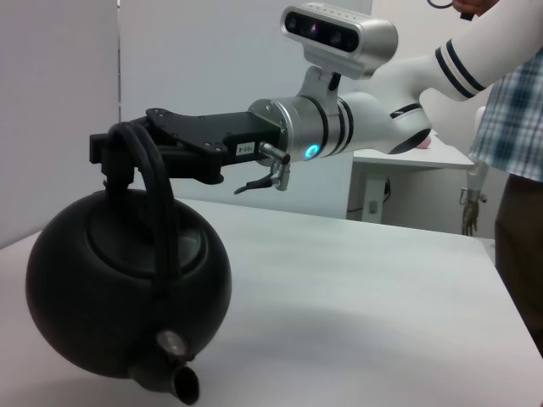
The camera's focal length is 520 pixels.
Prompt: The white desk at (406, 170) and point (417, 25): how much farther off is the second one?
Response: 70.8 centimeters

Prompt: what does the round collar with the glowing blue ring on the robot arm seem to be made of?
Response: silvery metal

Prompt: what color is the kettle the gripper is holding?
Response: the kettle is black.

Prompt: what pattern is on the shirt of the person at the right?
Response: plaid

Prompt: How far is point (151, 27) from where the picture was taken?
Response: 81.2 centimeters

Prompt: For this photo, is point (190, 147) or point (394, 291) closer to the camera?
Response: point (190, 147)

